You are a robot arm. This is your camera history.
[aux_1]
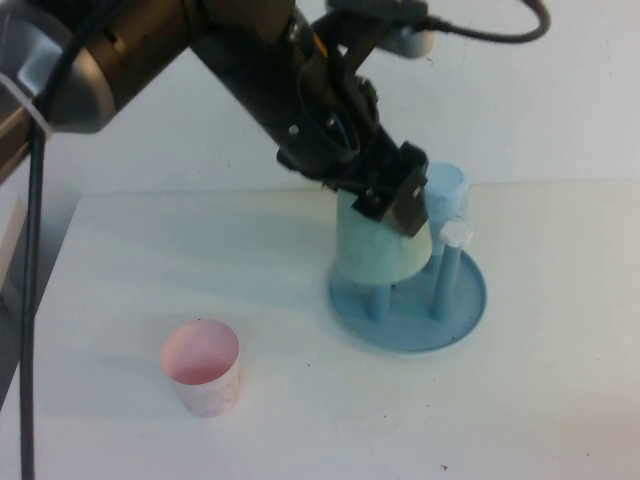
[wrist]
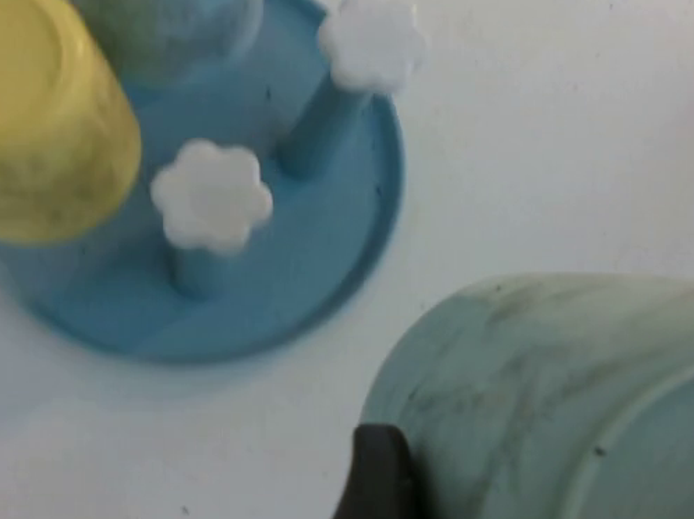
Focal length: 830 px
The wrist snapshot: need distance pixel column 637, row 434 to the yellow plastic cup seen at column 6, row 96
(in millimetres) 186
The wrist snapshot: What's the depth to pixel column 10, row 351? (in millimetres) 341
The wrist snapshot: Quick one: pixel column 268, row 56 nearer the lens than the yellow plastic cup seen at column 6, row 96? no
